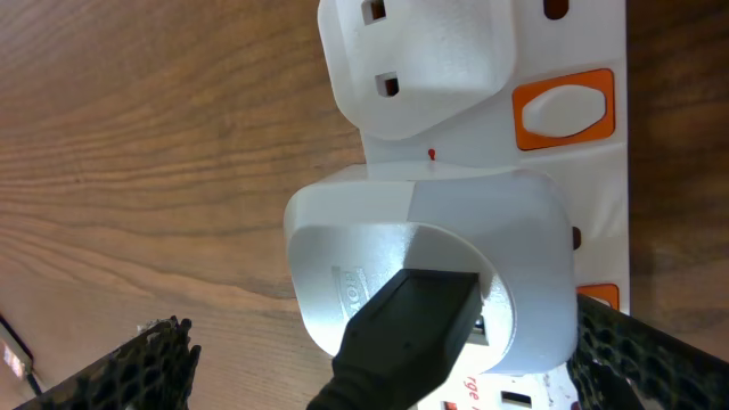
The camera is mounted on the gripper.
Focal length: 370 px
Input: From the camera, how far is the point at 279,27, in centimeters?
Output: 13.8
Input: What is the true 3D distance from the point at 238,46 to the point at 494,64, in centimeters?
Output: 11.0
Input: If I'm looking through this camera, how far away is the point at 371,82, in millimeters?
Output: 97
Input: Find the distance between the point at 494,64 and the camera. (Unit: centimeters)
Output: 8.2
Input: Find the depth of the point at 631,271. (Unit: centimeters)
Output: 11.0
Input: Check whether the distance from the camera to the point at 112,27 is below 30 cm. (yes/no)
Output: Yes
